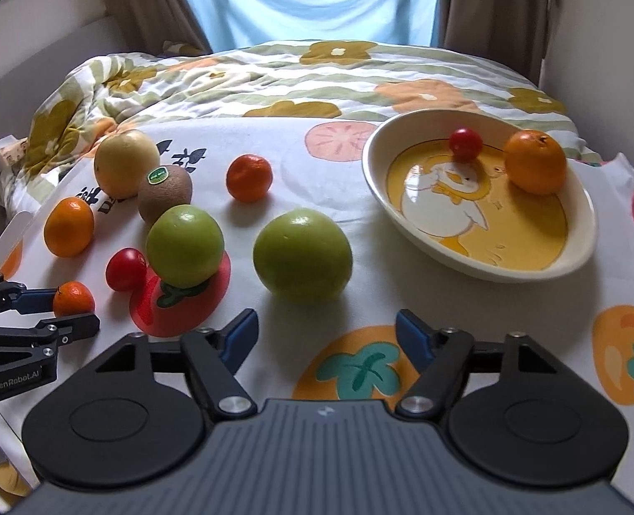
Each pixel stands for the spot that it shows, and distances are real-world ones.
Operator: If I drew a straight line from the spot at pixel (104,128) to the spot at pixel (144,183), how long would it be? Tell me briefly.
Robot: Around 90 cm, point to point.
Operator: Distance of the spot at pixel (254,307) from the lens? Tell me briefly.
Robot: I'd estimate 19 cm.
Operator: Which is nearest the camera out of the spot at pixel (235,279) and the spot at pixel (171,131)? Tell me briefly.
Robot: That would be the spot at pixel (235,279).
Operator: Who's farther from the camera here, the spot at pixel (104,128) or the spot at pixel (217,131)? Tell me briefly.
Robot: The spot at pixel (104,128) lies farther out.
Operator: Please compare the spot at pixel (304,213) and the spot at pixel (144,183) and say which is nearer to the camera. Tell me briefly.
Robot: I'd say the spot at pixel (304,213).
